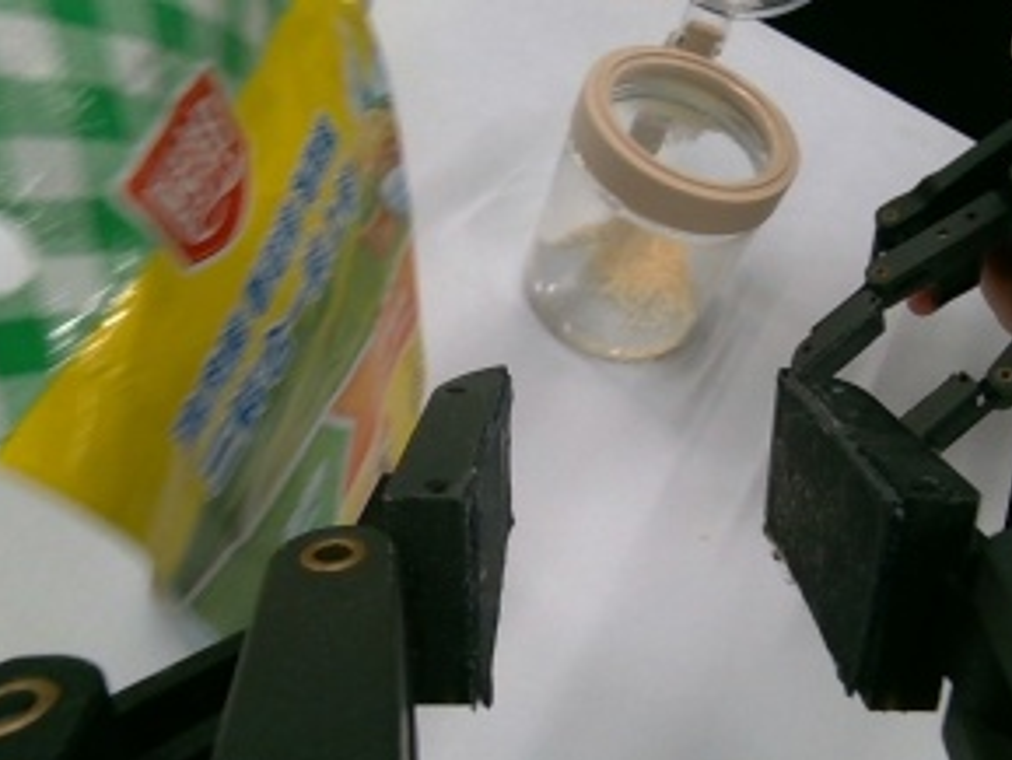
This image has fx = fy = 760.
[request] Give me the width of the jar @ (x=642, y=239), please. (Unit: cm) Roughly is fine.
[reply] About 7 centimetres
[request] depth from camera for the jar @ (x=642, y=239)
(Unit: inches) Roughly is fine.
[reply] About 10 inches
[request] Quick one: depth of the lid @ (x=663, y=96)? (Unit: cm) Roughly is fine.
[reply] About 29 centimetres
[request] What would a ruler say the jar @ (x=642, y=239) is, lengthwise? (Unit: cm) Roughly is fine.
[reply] About 12 centimetres
